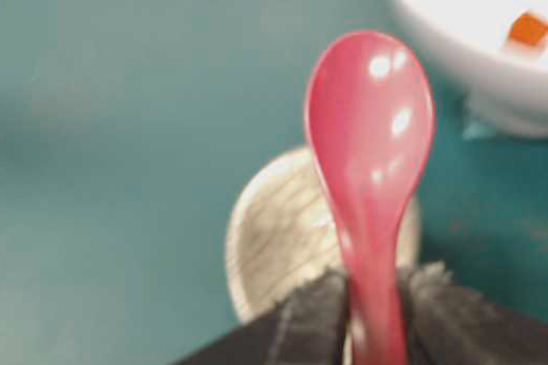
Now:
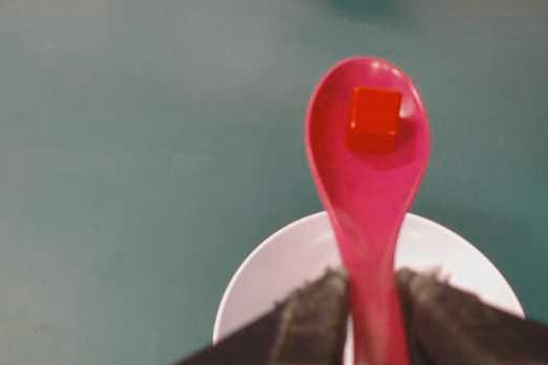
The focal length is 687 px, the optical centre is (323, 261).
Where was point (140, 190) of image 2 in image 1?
out of view
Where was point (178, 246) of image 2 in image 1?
out of view
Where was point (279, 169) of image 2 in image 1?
out of view
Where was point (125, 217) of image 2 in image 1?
out of view
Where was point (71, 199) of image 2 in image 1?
out of view
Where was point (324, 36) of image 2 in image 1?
out of view
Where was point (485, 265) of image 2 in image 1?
out of view
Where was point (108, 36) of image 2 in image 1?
out of view
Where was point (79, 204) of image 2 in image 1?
out of view
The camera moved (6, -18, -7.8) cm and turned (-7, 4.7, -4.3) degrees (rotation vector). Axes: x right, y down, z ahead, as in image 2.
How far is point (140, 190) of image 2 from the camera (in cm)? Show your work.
Same point in image 1: out of view, so can't triangulate
Depth by eye ≈ 42.2 cm
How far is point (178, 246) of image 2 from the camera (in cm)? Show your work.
Same point in image 1: out of view, so can't triangulate
Depth by eye ≈ 40.7 cm
